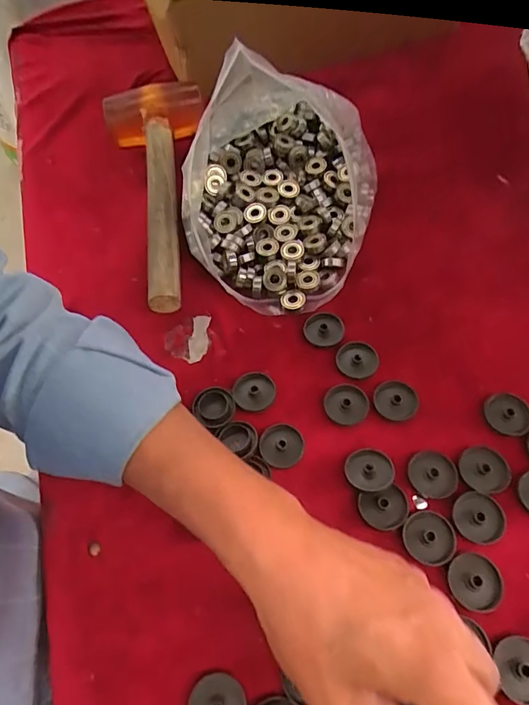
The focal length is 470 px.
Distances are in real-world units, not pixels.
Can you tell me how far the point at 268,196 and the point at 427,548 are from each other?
1.055ft

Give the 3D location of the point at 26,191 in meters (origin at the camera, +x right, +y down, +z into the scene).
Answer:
(-0.265, -0.179, 0.522)

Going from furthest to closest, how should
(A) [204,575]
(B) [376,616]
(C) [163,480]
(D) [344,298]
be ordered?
(D) [344,298] > (A) [204,575] > (C) [163,480] > (B) [376,616]

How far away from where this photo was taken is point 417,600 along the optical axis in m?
0.21

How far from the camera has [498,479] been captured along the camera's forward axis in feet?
1.06

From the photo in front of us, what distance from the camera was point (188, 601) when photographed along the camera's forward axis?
0.997ft

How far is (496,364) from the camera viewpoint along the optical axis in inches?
14.62

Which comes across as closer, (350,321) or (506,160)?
(350,321)

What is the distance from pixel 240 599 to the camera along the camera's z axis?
0.30 metres

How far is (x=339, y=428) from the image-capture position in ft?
1.16

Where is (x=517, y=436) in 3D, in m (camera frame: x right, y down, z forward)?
(0.183, 0.060, 0.339)

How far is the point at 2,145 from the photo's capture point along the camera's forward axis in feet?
5.43

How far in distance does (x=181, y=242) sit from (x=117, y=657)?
32.3 centimetres

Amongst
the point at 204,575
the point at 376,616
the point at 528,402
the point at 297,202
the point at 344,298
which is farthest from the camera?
the point at 297,202

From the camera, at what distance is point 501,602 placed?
0.947ft

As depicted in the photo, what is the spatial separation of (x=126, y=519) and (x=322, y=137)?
0.39m

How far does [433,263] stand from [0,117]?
5.354 feet

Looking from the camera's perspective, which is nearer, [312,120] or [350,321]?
[350,321]

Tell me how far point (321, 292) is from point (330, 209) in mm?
90

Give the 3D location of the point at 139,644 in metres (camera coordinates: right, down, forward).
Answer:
(-0.078, 0.182, 0.293)

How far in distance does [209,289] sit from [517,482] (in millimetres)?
283

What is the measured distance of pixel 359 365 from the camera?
37.4cm

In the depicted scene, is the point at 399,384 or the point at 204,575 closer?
the point at 204,575
